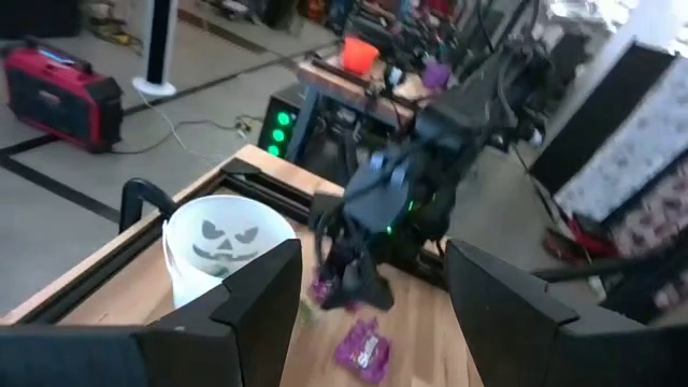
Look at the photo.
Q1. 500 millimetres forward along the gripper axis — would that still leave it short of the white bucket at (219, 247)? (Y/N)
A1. N

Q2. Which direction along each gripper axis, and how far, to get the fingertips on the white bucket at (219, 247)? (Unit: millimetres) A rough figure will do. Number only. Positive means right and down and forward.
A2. (-168, 151, 286)

